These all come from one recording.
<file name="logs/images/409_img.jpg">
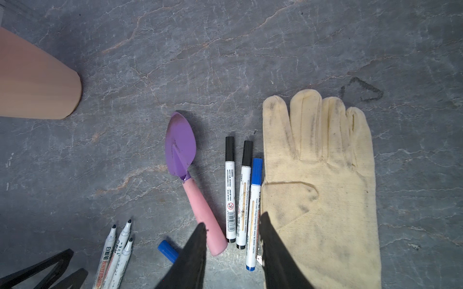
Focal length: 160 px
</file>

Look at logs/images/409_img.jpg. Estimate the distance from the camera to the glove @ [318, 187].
8.1 inches from the camera.
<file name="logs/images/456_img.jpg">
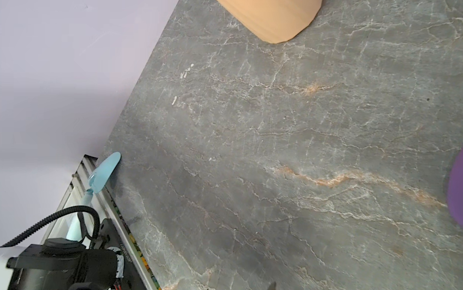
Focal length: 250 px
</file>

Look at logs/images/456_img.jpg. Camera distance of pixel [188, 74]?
19.1 inches.
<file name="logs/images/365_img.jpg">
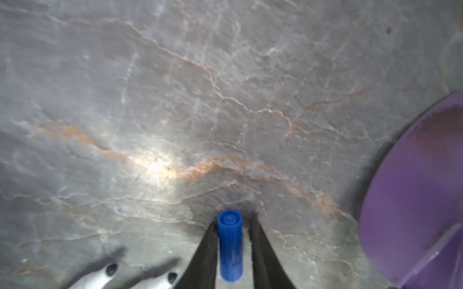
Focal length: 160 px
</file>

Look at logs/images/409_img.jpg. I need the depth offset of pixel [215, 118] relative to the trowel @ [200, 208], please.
About 1.5 inches.
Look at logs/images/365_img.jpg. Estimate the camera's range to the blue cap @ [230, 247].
Roughly 3.4 inches from the viewpoint.
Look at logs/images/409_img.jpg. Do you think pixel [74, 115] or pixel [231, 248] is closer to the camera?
It looks like pixel [231, 248] is nearer.
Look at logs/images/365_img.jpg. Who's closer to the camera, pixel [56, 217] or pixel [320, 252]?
It's pixel [56, 217].
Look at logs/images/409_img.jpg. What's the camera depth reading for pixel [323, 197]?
Roughly 8.0 inches from the viewpoint.
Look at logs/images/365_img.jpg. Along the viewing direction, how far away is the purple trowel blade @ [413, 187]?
Approximately 3.2 inches.
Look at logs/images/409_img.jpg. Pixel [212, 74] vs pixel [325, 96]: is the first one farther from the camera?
Yes.
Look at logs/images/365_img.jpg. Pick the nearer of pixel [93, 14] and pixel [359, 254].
That would be pixel [93, 14].
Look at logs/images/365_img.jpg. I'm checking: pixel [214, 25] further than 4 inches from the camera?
No.
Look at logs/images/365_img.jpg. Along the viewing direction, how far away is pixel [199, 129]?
Depth: 3.1 inches.
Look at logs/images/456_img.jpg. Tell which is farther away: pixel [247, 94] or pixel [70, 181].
Pixel [70, 181], by depth.
